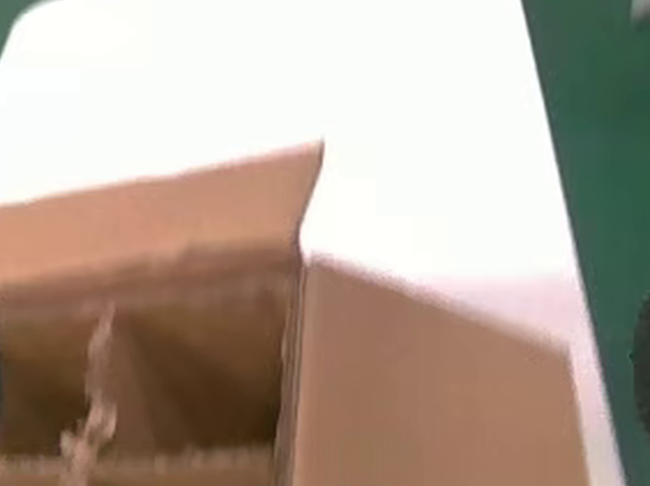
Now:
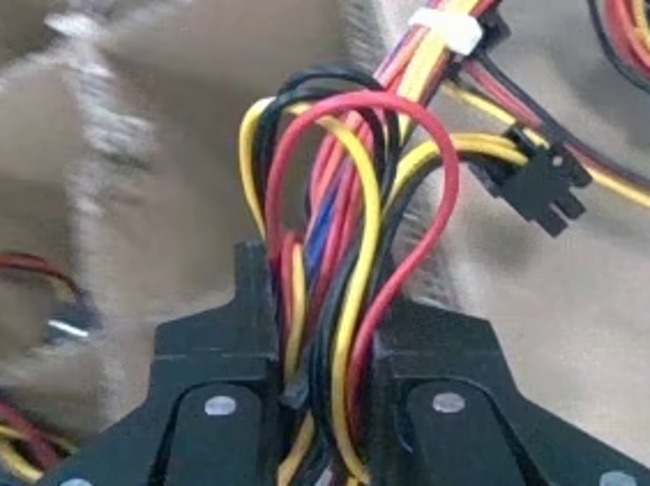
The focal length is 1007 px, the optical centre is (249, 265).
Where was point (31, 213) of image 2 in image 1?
out of view
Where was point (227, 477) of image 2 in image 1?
on the gripper
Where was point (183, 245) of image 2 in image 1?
out of view
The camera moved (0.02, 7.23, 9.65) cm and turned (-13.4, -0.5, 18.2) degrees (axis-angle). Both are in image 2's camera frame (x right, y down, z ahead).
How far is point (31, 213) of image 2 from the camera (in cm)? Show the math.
Match in image 1: out of view, so can't triangulate
Estimated depth ≈ 36.9 cm
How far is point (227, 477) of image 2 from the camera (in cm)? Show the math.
Match in image 1: it moves with the camera, so can't triangulate
Estimated depth ≈ 10.9 cm
